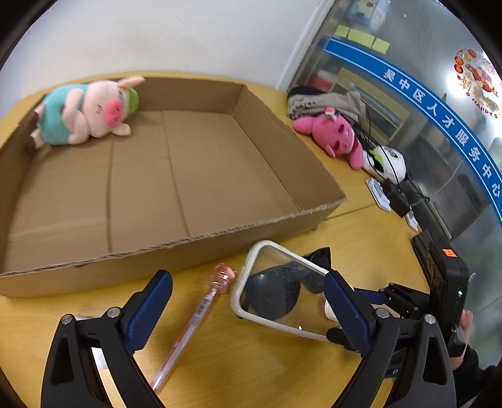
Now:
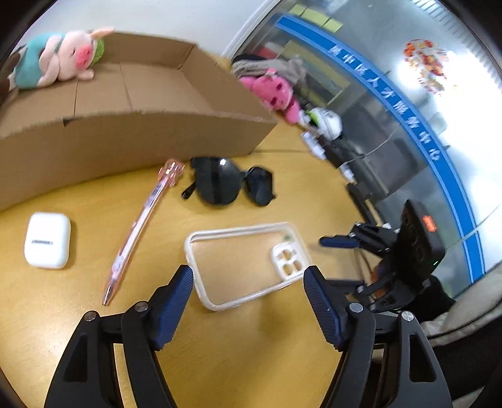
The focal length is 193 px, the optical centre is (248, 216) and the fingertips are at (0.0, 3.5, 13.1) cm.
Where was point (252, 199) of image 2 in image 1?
[313, 291]
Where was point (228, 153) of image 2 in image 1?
[291, 234]
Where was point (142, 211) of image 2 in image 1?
[186, 330]
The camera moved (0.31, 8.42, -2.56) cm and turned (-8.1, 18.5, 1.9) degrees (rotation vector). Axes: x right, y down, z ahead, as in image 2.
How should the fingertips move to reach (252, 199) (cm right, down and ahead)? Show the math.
Same point in image 1: (313, 291)
Lens distortion: too large to triangulate
Estimated depth ≈ 25.2 cm
Right of the camera = (x − centre x) × depth ÷ focal length = (252 − 248) × 25.2 ÷ 193 = 0.5 cm
Down from the camera = (y − centre y) × depth ÷ focal length = (199 − 216) × 25.2 ÷ 193 = -2.2 cm
From the fingertips = (right, down, depth) − fingertips = (0.5, -2.2, 25.2) − (0.0, 3.5, 13.1) = (0.5, -5.7, 12.1) cm
Is that point where the fingertips would close? no
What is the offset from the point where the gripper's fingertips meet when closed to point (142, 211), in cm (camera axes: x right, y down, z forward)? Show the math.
Same point in image 1: (186, 330)
Lens distortion: too large to triangulate
Estimated depth ≈ 15.6 cm
Right of the camera ≈ -9.6 cm
Down from the camera ≈ -0.5 cm
From the fingertips = (right, down, depth) − fingertips = (-9.6, -0.5, 15.6) − (0.0, 3.5, 13.1) = (-9.6, -4.0, 2.5) cm
Is that point where the fingertips would close? no
